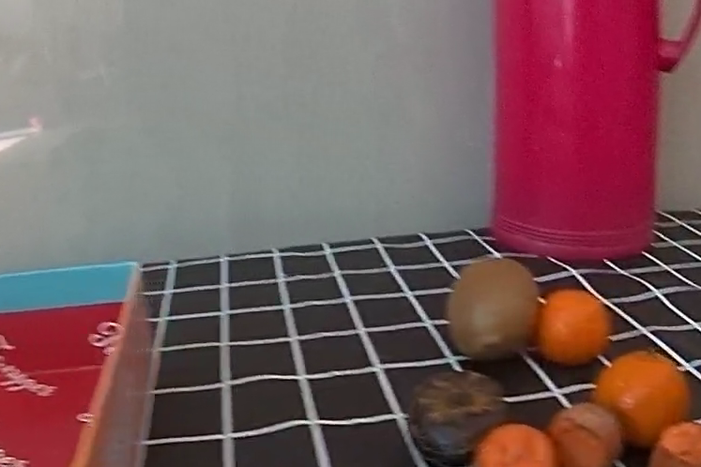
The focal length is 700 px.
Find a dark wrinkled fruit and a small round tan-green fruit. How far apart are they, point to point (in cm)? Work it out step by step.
Dark wrinkled fruit: at (456, 409), depth ≈ 27.3 cm
Small round tan-green fruit: at (493, 298), depth ≈ 34.3 cm
Difference in the image plane ≈ 5.3 cm
Depth difference = 34.3 - 27.3 = 7.0 cm
Straight-line distance = √(difference in the image plane² + depth difference²) = √(5.3² + 7.0²) = 8.8 cm
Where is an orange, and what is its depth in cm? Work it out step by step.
Location: (576, 323)
Edges: (559, 363), (588, 291)
Apparent span = √((588 - 559)² + (363 - 291)²) = 78 px
Actual span ≈ 3.9 cm
Distance = focal length × actual span / apparent span = 700 × 3.9 / 78 = 35.0 cm
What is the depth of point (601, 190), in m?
0.480
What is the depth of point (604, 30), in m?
0.440
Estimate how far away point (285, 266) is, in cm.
49.7
